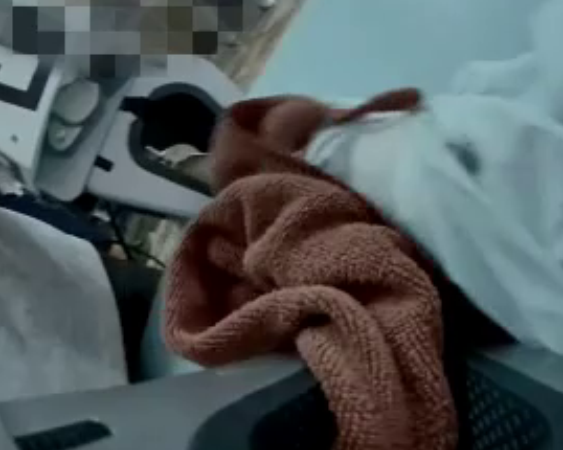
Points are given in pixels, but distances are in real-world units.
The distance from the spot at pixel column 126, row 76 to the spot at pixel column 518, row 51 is twenty-three centimetres.
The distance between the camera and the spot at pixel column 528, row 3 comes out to thirteen centimetres.
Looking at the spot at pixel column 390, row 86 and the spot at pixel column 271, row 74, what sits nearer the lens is the spot at pixel column 390, row 86.
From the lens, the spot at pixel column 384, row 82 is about nineteen centimetres away.
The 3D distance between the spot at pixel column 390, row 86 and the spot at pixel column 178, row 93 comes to fourteen centimetres.
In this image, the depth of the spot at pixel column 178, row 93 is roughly twenty centimetres.
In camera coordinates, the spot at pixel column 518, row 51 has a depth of thirteen centimetres.
